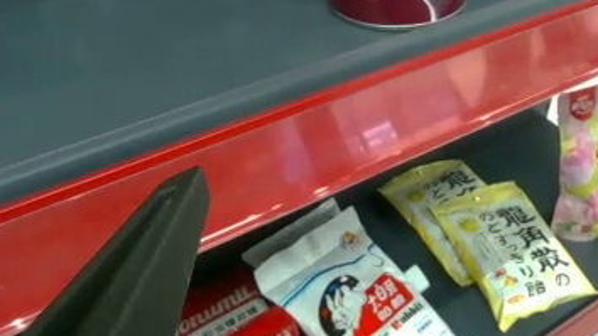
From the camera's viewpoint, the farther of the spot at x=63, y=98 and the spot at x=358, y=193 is the spot at x=358, y=193.
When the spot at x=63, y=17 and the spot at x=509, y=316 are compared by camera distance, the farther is the spot at x=509, y=316.
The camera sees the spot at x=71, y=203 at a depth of 0.20 m.
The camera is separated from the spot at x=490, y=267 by 0.62 m.
